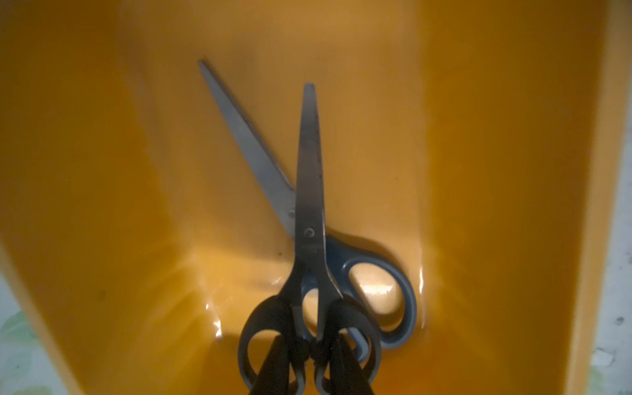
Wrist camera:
[INFO] gripper-frame vertical shift to the scissors seen at (345, 257) (mm; use signs: + is up): 11
[INFO] fingertip-to-scissors seen at (345, 257) lateral offset (mm; use signs: + is right): 19
[INFO] forward reach from the fingertips to the scissors seen at (345, 257) (mm): 35
